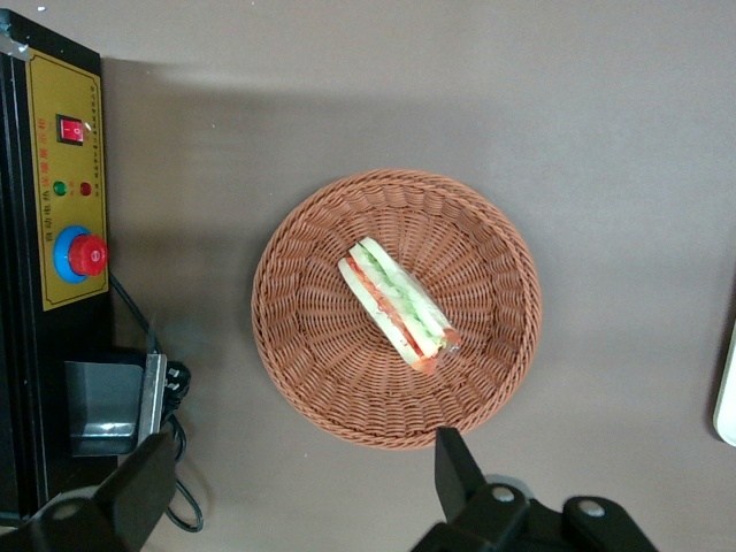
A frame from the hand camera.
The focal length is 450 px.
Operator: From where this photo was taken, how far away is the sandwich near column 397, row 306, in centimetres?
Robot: 40.5 cm.
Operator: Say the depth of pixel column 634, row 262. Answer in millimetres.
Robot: 481 mm.
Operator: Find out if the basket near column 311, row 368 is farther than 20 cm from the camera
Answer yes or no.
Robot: Yes.
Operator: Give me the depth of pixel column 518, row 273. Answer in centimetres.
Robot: 43.7 cm.
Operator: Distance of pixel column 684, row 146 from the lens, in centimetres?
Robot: 45.6 cm.
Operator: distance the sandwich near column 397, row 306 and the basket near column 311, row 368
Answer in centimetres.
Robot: 15.2 cm.
